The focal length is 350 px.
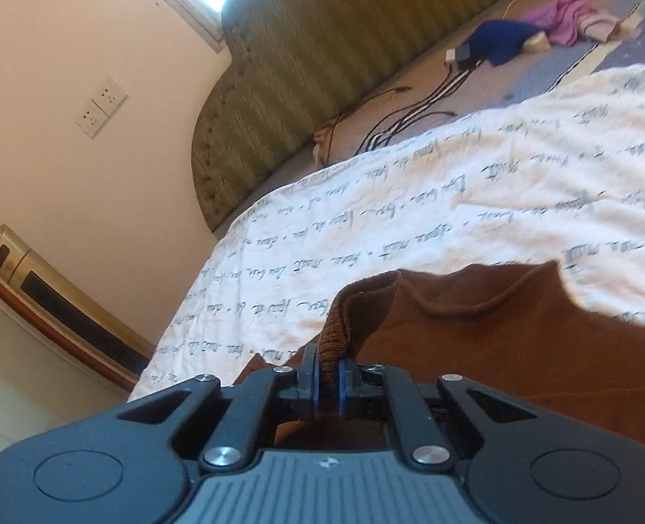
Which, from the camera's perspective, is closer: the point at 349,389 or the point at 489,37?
the point at 349,389

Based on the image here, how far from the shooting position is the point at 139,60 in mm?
824

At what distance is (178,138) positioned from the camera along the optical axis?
94.8cm

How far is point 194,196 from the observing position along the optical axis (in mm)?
1027

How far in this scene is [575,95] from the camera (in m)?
0.325

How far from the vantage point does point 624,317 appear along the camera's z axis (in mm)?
187

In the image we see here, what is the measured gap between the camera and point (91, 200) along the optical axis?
0.922m

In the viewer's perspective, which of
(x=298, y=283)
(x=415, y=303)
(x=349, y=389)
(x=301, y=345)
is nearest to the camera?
(x=349, y=389)

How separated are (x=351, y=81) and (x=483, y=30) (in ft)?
1.418

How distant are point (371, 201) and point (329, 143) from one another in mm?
503

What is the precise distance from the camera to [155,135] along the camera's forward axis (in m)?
0.924

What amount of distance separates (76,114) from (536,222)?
1.159m

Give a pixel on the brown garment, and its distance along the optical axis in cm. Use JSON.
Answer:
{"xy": [523, 354], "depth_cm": 22.8}

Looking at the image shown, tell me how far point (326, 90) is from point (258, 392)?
3.434ft

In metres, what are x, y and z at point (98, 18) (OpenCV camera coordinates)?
(-0.683, -0.746, 0.723)

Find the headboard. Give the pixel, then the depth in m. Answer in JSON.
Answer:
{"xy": [314, 60], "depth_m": 0.924}

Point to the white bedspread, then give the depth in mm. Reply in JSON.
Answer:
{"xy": [499, 197], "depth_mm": 335}

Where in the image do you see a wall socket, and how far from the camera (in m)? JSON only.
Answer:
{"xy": [102, 107], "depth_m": 0.840}

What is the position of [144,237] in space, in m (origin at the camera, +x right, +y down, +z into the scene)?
(-0.556, -0.080, 1.014)

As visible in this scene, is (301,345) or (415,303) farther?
(301,345)

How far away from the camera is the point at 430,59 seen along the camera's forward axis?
3.085 ft
